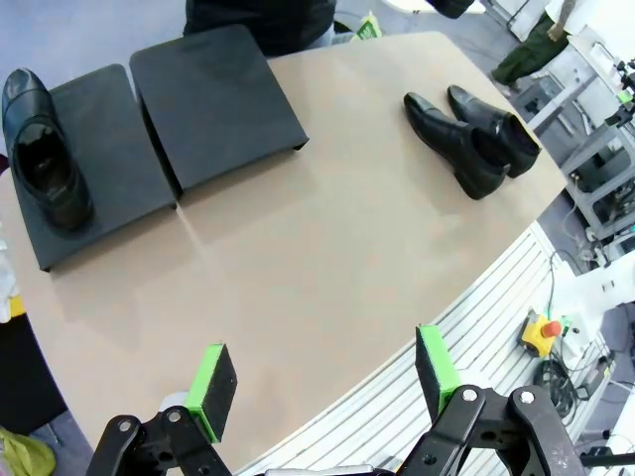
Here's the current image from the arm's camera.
Given the stand @ 213,94 and the point at 570,214, return the one closer to the camera. stand @ 213,94
Estimate depth: the point at 468,434. [centimetres] 8.0
distance from camera to the point at 312,171? [centimetres] 60.4
Calculate the distance from the stand @ 213,94 to the point at 312,171. [centimetres] 20.8
